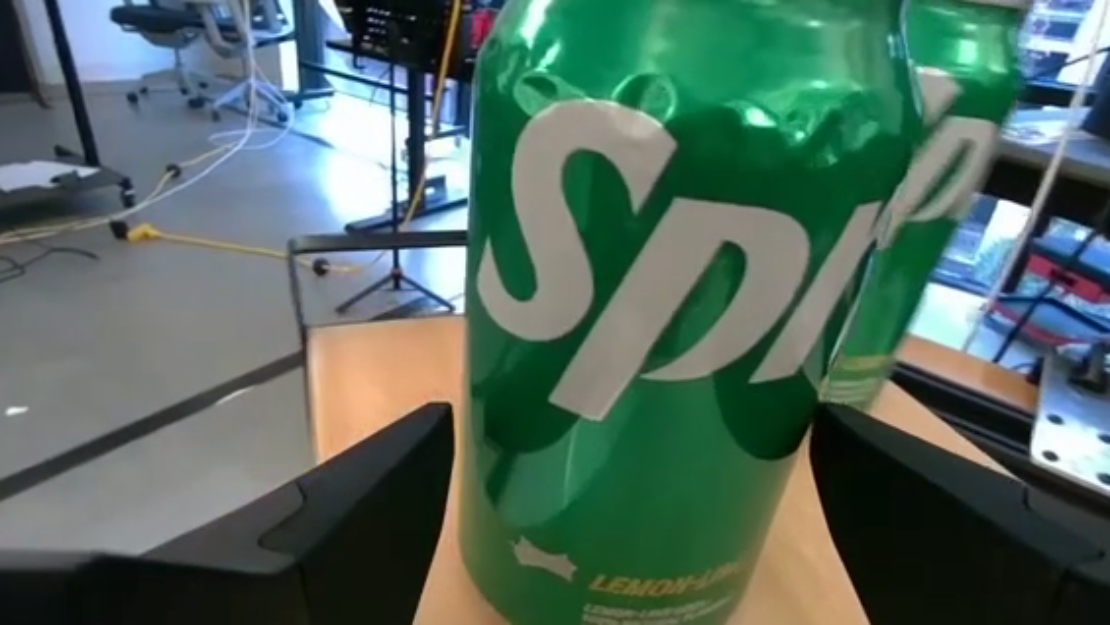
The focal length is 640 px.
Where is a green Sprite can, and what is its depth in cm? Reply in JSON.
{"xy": [696, 140], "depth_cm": 7.4}
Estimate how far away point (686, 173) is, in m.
0.076
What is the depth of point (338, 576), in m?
0.069
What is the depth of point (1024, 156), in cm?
68.6
